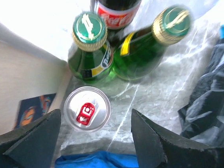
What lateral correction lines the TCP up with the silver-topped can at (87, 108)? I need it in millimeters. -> left by 10 millimeters
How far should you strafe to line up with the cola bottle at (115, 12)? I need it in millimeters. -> right by 20 millimeters
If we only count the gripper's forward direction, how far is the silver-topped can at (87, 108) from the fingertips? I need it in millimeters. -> 15 millimeters
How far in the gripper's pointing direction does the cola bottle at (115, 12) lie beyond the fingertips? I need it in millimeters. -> 88 millimeters
